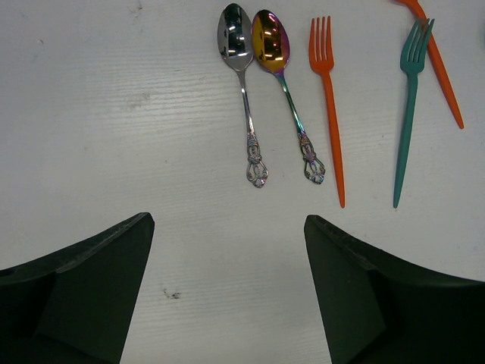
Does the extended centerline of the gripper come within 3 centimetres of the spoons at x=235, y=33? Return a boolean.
True
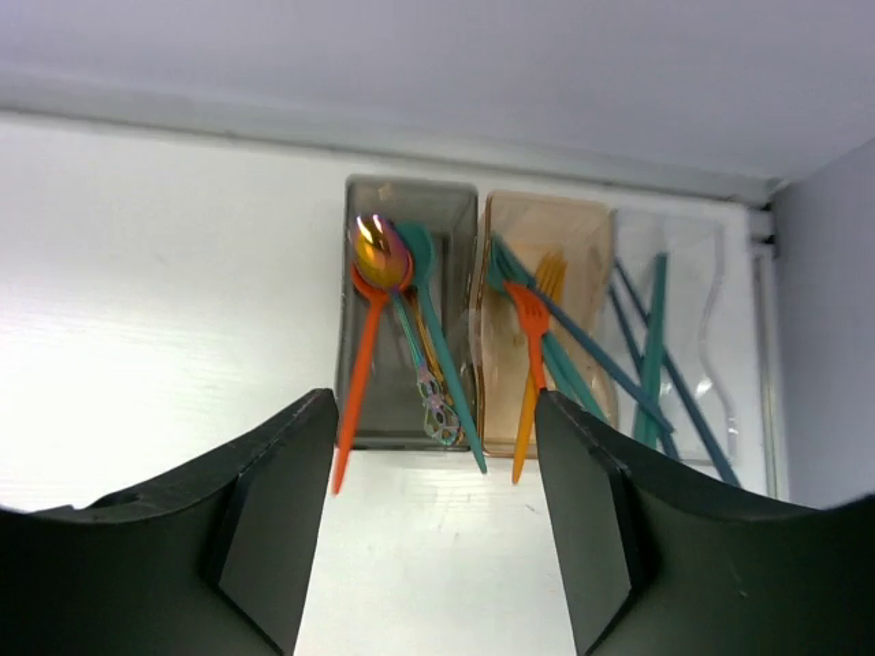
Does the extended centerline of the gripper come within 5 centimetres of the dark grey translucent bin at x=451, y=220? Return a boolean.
False
